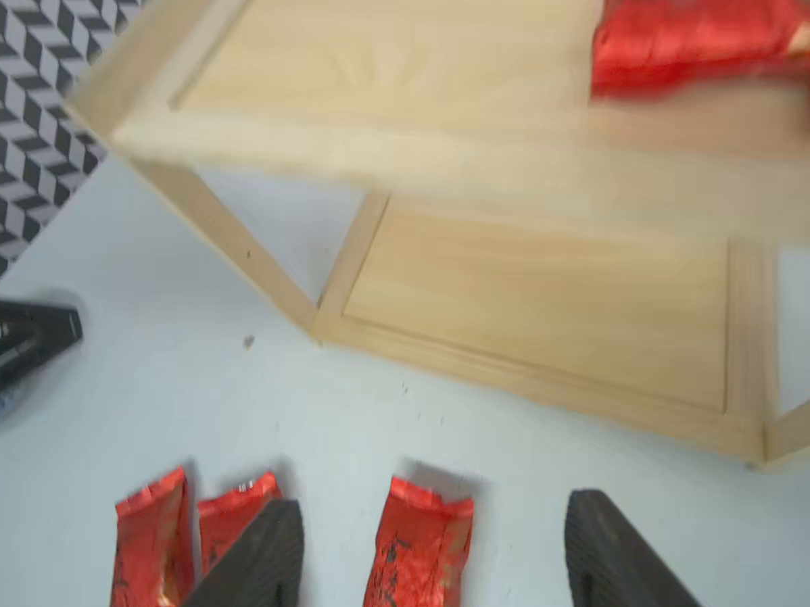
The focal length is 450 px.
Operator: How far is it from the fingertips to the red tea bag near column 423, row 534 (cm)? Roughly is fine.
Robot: 20 centimeters
